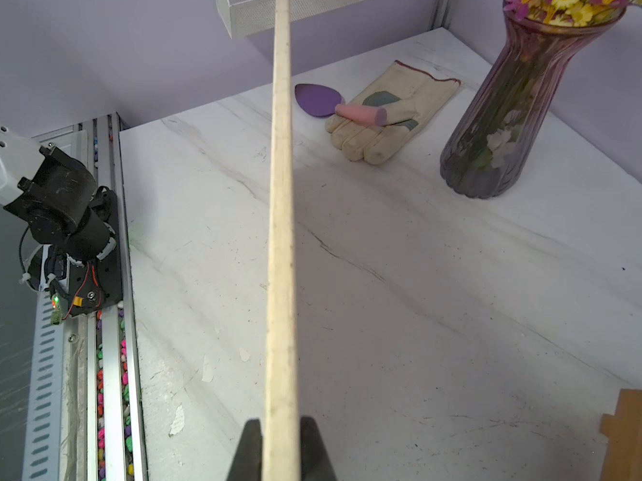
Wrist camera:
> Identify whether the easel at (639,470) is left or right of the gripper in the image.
Right
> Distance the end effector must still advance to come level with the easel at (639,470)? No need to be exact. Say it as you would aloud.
Four inches
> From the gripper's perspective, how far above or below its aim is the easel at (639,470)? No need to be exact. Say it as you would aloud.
Down seven inches
